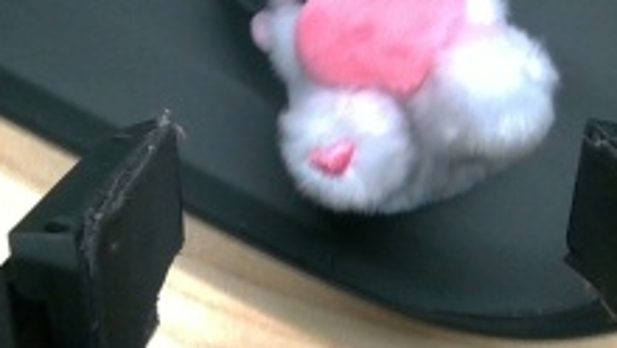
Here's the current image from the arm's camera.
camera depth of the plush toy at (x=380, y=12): 108 mm
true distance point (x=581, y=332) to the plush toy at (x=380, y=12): 83 mm
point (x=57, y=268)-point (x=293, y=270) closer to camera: Point (x=57, y=268)
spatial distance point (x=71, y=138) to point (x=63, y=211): 85 mm
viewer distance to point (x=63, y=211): 71 mm
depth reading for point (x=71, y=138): 150 mm
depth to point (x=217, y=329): 150 mm
